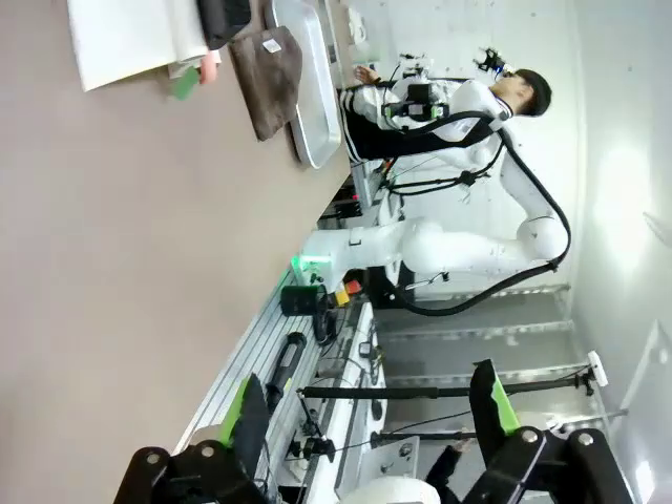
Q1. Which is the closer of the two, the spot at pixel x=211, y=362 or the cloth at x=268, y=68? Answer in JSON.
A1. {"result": "spot at pixel x=211, y=362"}

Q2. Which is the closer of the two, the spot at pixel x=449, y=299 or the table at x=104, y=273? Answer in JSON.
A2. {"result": "table at x=104, y=273"}

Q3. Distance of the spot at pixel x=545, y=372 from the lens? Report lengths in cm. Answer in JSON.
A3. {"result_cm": 296.9}

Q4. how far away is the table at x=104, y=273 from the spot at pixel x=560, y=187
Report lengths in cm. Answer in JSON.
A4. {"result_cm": 401.9}

